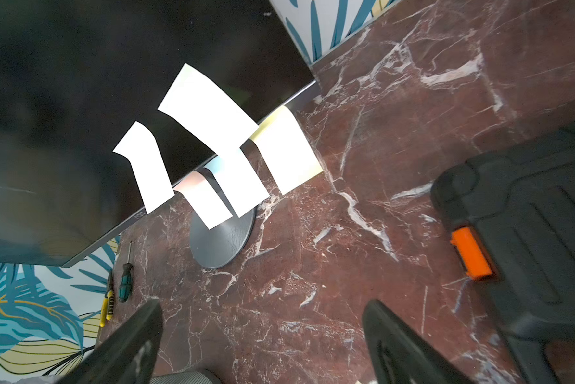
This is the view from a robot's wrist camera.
<question>How much higher or lower than the tool line is the pale sticky note located at column 291, row 162, as seen by the wrist camera? Answer in a sentence.</question>
<answer>Viewed through the wrist-mounted camera, the pale sticky note located at column 291, row 162 is displaced vertically from the gripper's boresight by 0.3 in up.</answer>
<question>Given the gripper's current pointing direction, how far ahead of the fingertips is the pale sticky note located at column 291, row 162? Answer in a sentence.</question>
<answer>In the gripper's forward direction, the gap from the tips to the pale sticky note located at column 291, row 162 measures 5.9 in.</answer>
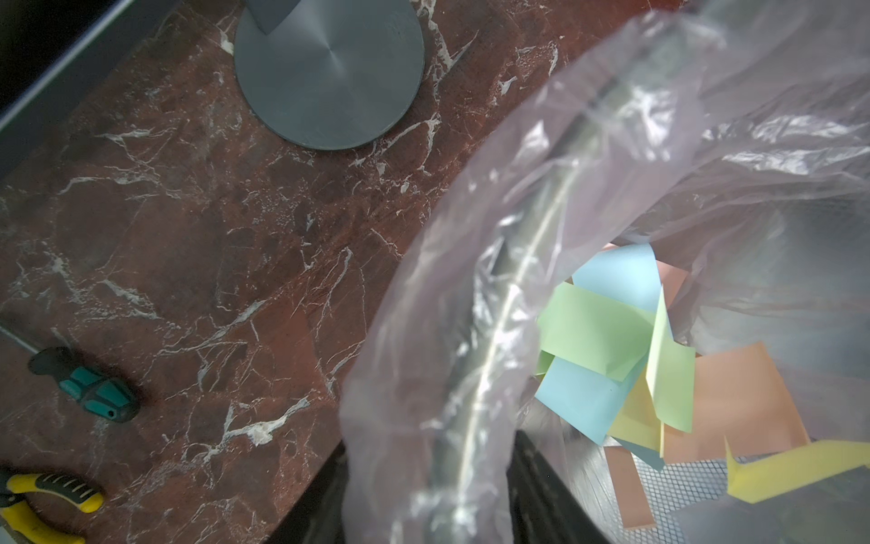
<question>Given the gripper's current pointing direction, how far ahead of the fingertips is the teal-handled screwdriver located at column 101, row 393? Answer in a sentence.</question>
<answer>In the gripper's forward direction, the gap from the tips to the teal-handled screwdriver located at column 101, row 393 measures 5.4 in.</answer>
